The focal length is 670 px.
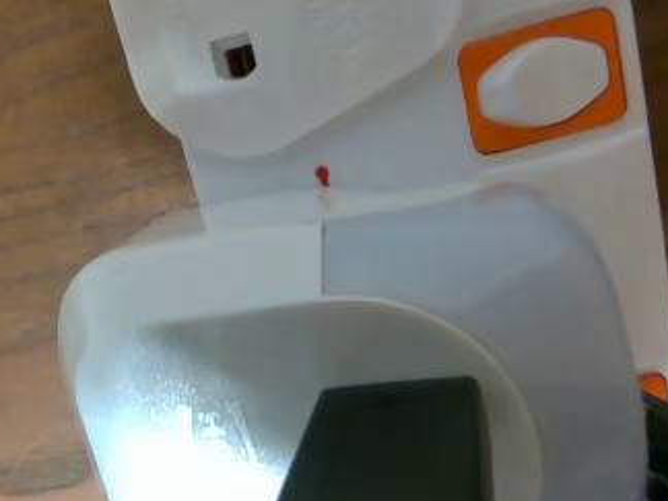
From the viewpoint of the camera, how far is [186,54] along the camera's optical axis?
0.095 meters

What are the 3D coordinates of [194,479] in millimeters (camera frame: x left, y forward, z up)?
(18, 83, -29)

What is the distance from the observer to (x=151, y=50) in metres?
0.094

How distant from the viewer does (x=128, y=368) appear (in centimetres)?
7.9

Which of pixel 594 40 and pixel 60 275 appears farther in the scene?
pixel 60 275

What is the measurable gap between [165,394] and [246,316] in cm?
1.5

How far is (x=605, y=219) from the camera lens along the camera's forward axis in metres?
0.101

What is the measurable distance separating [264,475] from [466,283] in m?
0.033

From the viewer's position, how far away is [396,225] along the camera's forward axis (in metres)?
0.077

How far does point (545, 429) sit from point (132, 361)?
0.046 meters

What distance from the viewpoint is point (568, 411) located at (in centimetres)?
7.4

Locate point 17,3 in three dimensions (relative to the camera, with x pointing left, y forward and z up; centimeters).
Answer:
(6.3, 12.3, 5.0)

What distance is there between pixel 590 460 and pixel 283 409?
0.107 ft

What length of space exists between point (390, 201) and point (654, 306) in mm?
46

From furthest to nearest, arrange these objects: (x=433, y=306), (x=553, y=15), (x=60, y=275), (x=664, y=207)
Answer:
(x=60, y=275), (x=664, y=207), (x=553, y=15), (x=433, y=306)

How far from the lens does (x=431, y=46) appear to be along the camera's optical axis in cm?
9.1

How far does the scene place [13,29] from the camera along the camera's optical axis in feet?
0.411

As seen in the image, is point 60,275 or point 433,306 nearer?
point 433,306

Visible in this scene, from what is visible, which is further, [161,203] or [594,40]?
[161,203]

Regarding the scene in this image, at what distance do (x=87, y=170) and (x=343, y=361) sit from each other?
85mm

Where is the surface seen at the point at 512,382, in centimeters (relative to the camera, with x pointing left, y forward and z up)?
(-1.7, 7.1, -1.3)

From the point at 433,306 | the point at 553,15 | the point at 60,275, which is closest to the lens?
the point at 433,306

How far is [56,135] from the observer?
131 mm
